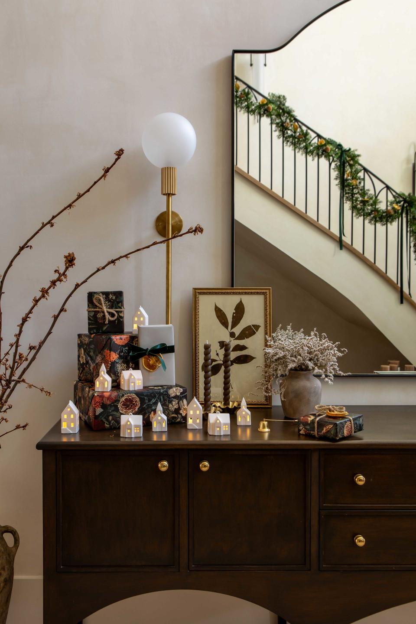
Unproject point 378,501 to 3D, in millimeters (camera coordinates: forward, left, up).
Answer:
(1410, -511, -569)

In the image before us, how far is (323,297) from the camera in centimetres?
192

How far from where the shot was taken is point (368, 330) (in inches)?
75.3

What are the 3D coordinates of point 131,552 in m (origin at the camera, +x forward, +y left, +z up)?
(1.41, 0.23, -0.72)

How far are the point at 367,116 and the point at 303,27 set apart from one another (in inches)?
18.0

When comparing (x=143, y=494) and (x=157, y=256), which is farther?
(x=157, y=256)

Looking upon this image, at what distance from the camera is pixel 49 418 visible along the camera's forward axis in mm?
1952

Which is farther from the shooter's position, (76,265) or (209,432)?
(76,265)

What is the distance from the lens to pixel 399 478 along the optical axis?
1.41 m

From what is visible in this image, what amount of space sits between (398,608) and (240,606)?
65 centimetres

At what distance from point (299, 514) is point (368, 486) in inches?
8.7

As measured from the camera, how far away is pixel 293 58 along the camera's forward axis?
75.4 inches

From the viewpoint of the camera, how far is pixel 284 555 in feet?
4.65

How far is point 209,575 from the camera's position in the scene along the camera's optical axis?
141cm

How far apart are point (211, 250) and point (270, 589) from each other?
4.02 feet

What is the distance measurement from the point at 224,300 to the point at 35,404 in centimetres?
90

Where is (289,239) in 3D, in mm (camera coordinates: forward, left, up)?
(1930, -333, 296)

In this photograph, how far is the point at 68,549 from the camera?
1.41 meters

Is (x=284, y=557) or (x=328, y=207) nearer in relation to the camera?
(x=284, y=557)

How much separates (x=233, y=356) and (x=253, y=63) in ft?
3.93

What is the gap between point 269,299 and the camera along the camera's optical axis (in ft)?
6.25
